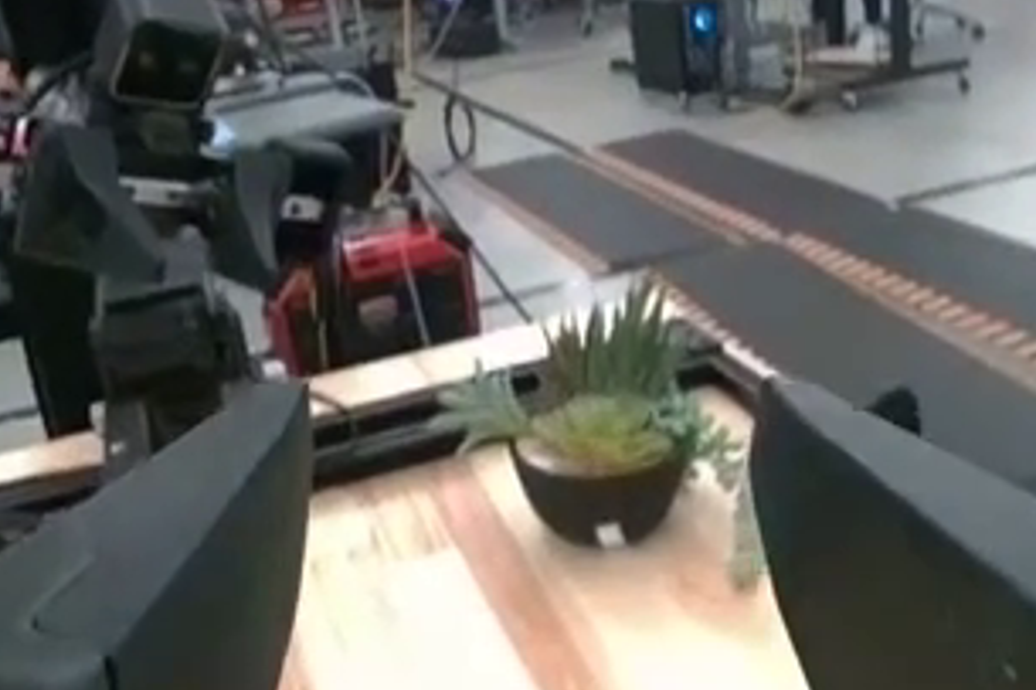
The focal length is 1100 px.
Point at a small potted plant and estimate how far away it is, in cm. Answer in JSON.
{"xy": [609, 436], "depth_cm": 60.4}
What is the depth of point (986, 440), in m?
2.236
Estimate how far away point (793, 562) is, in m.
0.095
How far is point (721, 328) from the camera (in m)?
2.912
